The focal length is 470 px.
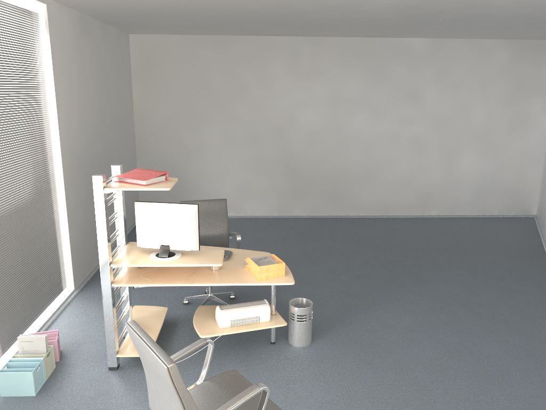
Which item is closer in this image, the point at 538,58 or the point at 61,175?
the point at 61,175

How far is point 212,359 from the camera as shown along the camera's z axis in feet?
12.8

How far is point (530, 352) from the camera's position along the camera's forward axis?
4.06m

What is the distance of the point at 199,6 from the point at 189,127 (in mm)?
3113

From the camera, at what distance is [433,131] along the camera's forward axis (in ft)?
26.3

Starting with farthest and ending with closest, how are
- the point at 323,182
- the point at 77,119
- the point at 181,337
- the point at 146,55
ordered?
the point at 323,182 > the point at 146,55 > the point at 77,119 > the point at 181,337

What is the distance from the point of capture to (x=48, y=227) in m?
4.63

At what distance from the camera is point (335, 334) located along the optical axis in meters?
4.33

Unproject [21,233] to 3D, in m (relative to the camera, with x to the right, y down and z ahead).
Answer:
(-2.18, 0.24, 4.10)

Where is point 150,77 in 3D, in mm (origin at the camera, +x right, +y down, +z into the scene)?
(-1976, -2045, 7603)

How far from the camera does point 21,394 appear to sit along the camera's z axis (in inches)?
135

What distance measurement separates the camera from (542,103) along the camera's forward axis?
7.98 meters

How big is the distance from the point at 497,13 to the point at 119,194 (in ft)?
14.4

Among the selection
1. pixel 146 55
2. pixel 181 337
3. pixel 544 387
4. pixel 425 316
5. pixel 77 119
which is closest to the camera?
pixel 544 387

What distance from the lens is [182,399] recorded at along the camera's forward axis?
81.2 inches

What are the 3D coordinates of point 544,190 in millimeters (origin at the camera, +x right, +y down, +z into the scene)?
(4452, -241, 7764)

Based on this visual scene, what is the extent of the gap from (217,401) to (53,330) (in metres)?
2.09

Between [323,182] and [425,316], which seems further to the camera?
[323,182]

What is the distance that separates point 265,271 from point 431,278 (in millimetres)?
2771

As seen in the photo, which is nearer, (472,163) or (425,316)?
(425,316)

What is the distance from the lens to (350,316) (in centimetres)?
468

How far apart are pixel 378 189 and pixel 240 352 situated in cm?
493

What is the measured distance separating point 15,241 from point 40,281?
63 centimetres
